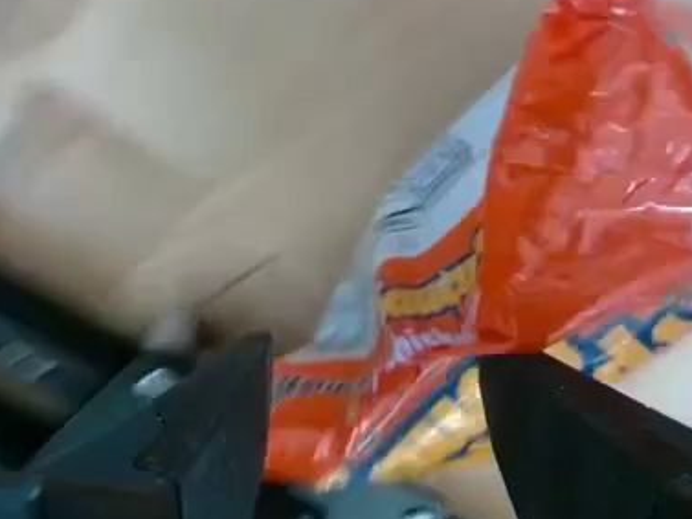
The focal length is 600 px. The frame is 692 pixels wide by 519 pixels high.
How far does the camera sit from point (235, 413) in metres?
0.076

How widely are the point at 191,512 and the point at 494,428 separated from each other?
0.056m

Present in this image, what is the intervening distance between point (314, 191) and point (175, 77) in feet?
0.140

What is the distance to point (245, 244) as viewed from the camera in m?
0.157

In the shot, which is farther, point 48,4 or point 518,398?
point 48,4

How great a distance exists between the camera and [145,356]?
0.165 metres

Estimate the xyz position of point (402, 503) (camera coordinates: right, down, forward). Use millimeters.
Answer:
(18, 80, 197)

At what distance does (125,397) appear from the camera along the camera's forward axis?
0.528 ft

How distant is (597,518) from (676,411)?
166 millimetres

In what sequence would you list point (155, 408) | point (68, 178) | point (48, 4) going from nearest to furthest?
point (155, 408) → point (48, 4) → point (68, 178)

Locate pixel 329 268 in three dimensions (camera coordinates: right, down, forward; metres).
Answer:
(-0.005, 0.002, 0.163)

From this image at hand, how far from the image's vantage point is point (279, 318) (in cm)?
17.4

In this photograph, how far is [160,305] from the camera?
6.61 inches

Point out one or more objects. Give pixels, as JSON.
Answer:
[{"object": "red noodle packet", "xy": [590, 189]}]

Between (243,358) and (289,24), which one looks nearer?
(243,358)

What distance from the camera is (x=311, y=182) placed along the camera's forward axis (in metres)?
0.147

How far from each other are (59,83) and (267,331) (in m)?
0.087

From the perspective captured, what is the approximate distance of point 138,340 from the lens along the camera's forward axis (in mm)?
176
